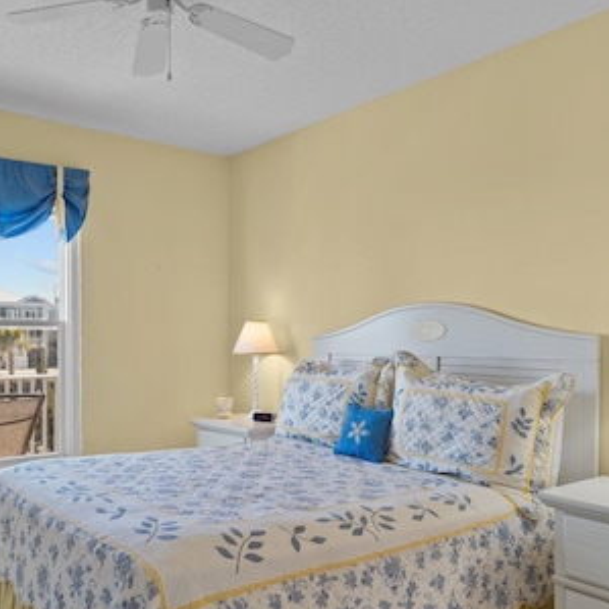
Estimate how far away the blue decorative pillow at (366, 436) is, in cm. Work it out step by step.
Opposite edges: (367, 406), (359, 459)
Actual size ~ 25.8 cm
Apparent size = sqrt((367 - 359)**2 + (459 - 406)**2) = 54 px
Focal length ~ 650 px
Depth = focal length * actual size / apparent size = 650 * 25.8 / 54 = 310.6 cm
